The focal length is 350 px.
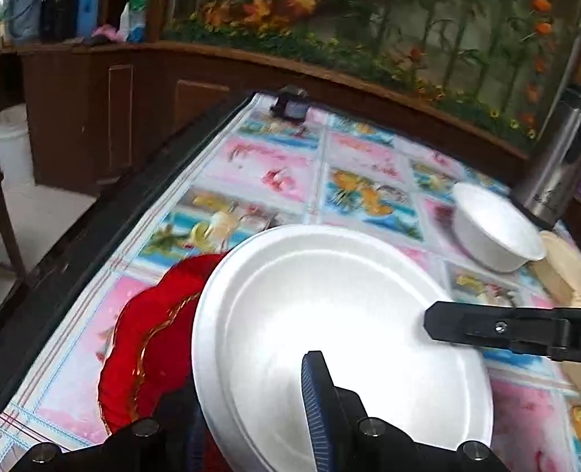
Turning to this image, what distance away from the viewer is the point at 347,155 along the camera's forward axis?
533mm

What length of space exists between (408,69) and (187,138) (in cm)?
115.6

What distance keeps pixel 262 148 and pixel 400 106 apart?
39.13 inches

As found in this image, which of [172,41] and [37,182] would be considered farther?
[37,182]

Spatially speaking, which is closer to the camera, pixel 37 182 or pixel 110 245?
pixel 110 245

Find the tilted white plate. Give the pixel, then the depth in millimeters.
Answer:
[332,330], 159 millimeters

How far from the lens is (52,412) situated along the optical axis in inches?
5.65

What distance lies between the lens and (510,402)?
234 mm

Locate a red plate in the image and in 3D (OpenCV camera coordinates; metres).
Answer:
(146, 353), at (-0.076, 0.062, 0.166)

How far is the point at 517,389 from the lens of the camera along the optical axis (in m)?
0.247

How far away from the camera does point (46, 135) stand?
4.225 ft

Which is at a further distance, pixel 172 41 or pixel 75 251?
pixel 172 41

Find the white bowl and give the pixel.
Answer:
(496, 234)

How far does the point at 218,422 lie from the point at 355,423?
4.0 cm

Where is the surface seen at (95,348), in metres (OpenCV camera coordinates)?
(-0.123, 0.069, 0.187)

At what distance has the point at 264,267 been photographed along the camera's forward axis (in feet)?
0.472

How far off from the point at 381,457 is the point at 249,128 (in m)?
0.517

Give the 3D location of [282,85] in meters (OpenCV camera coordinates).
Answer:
(-0.021, -0.588, 1.270)

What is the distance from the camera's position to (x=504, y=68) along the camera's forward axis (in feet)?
3.889

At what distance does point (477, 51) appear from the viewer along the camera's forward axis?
3.834ft

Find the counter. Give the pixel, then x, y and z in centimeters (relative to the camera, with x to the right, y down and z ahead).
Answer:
(253, 183), at (-4.1, -5.9, 39.1)
